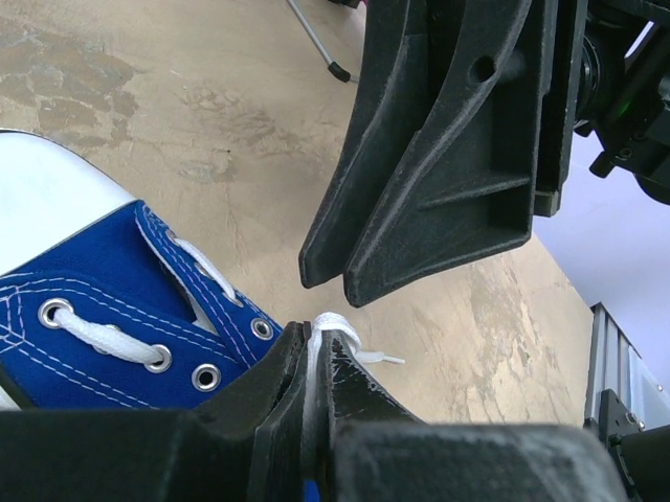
(1) When a scanner sweeps this picture from top to bottom, does it reach the white toe cap @ (20, 194) later than the shoe?
Solution: no
(2) Measuring in pixels up from the bottom edge of the photo, is the white toe cap @ (20, 194) at a lesser height than the shoe?
Solution: no
(3) Is the shoe closer to the image's right edge than to its left edge?
Solution: no
